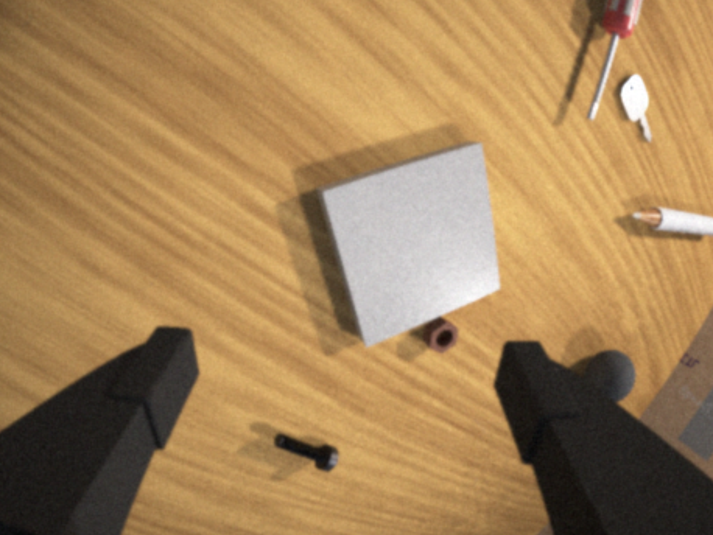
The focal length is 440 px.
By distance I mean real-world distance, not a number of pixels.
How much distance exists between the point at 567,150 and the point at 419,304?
0.122m

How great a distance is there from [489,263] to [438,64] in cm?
9.9

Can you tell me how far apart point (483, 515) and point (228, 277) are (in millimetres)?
294

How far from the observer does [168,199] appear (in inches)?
6.39

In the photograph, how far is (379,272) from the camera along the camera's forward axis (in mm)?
195

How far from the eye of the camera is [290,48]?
15.9cm

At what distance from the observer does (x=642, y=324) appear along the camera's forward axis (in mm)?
308

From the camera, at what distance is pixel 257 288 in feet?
0.616

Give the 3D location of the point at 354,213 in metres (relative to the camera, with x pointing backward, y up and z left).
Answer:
(-0.181, 0.022, 0.001)

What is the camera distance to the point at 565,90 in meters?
0.209

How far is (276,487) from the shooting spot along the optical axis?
0.231m

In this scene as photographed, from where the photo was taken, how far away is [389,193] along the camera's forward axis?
0.603 feet

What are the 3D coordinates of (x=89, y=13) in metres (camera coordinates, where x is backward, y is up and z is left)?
(-0.126, 0.097, 0.100)
